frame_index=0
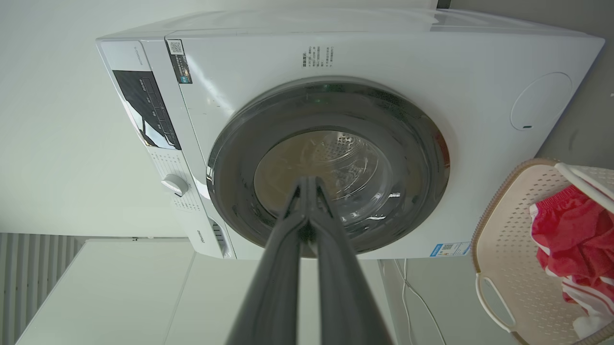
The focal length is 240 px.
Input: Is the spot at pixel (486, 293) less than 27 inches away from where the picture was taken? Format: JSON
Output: {"result": true}
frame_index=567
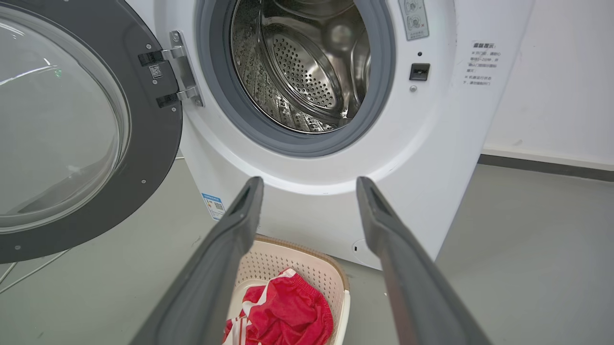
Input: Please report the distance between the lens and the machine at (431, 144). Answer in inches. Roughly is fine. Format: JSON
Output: {"result_in": 13}
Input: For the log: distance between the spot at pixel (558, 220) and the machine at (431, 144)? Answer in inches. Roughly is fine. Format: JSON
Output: {"result_in": 27}
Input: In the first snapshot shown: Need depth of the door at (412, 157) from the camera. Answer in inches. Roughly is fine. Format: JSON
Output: {"result_in": 18}
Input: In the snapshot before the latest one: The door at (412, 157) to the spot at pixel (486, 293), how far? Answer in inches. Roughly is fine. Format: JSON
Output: {"result_in": 13}
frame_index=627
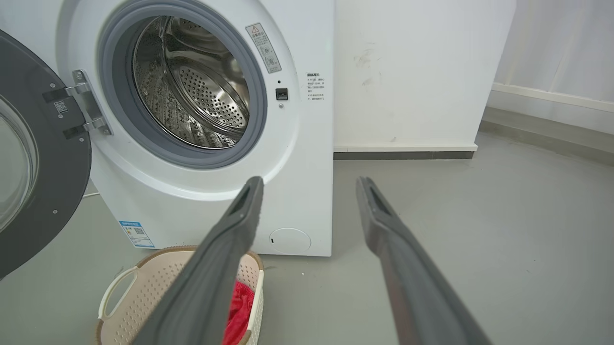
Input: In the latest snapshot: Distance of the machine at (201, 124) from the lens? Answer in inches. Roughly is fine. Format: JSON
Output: {"result_in": 34}
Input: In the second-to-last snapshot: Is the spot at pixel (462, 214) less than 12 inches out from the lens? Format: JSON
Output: {"result": false}
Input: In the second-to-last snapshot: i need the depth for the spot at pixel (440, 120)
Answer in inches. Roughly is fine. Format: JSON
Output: {"result_in": 13}
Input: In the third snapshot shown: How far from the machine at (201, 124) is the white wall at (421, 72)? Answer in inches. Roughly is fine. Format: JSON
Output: {"result_in": 34}
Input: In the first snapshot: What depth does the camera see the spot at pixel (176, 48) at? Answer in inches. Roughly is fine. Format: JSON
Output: {"result_in": 14}
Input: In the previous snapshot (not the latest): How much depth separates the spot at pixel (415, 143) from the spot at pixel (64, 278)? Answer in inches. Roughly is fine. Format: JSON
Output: {"result_in": 12}
